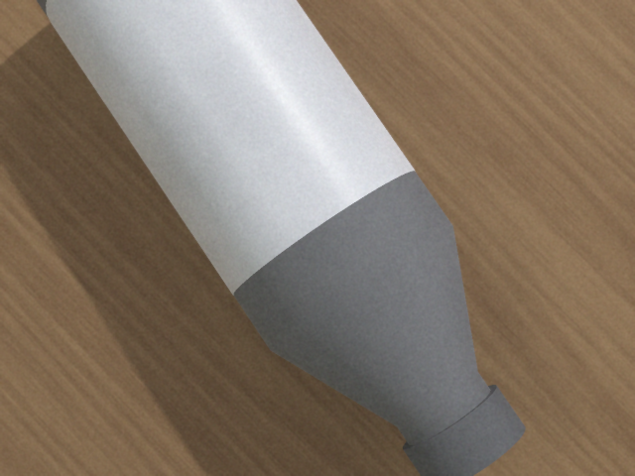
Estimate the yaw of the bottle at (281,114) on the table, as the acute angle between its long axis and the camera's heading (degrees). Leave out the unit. 38
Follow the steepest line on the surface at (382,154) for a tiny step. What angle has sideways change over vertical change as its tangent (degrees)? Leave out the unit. 42
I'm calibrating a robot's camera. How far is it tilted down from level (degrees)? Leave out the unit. 84
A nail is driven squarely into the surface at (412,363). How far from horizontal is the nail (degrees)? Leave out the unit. 65
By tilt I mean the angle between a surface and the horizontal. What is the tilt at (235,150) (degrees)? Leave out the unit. 15
